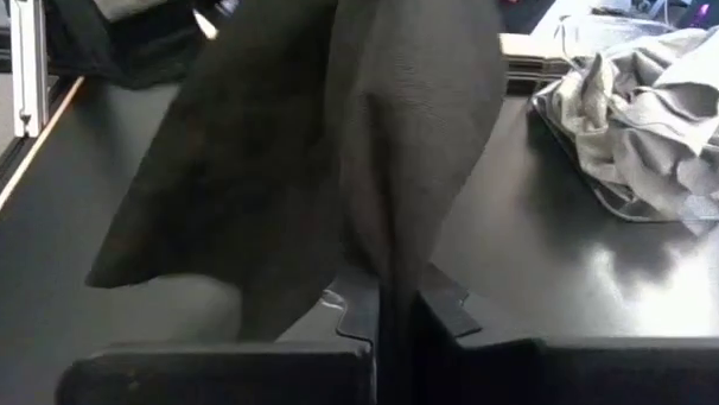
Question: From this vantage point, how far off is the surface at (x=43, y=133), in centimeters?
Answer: Roughly 36.6 cm.

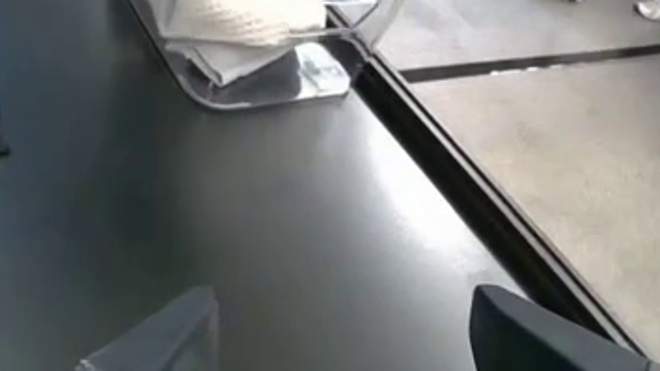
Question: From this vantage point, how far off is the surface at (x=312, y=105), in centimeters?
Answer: Roughly 47.7 cm.

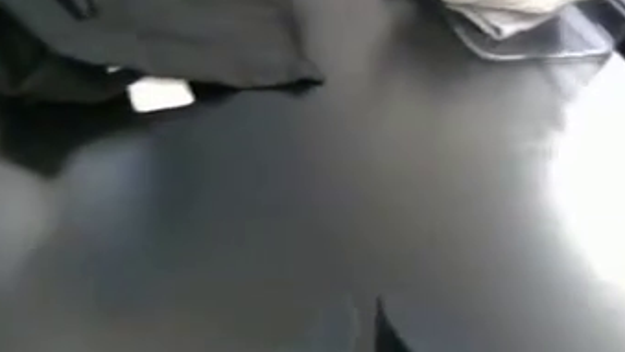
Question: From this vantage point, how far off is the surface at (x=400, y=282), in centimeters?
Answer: Roughly 31.0 cm.

